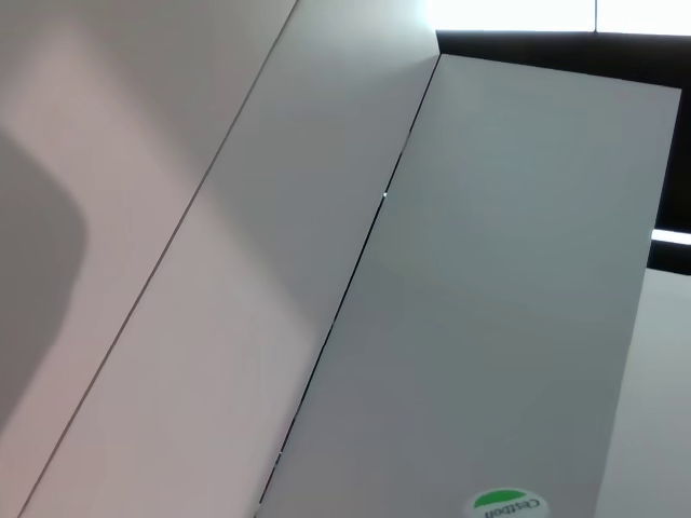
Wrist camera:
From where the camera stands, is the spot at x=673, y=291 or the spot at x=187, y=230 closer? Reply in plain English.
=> Of the two, the spot at x=673, y=291 and the spot at x=187, y=230, the one nearest the camera is the spot at x=187, y=230.
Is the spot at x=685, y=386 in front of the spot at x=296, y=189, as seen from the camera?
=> No
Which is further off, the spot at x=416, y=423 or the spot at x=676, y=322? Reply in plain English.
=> Comparing how far the spot at x=416, y=423 and the spot at x=676, y=322 are from the camera, the farther is the spot at x=676, y=322.
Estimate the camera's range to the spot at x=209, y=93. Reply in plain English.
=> The depth of the spot at x=209, y=93 is 61.1 cm.
